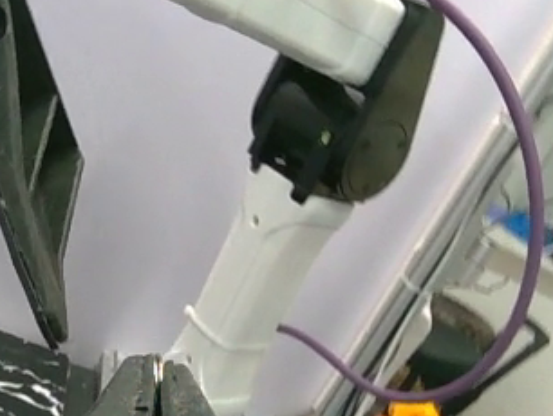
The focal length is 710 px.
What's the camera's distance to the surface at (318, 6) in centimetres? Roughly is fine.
It's 40 centimetres away.
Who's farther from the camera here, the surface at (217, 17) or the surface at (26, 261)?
The surface at (217, 17), I'd say.
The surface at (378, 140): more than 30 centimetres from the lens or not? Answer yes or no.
Yes
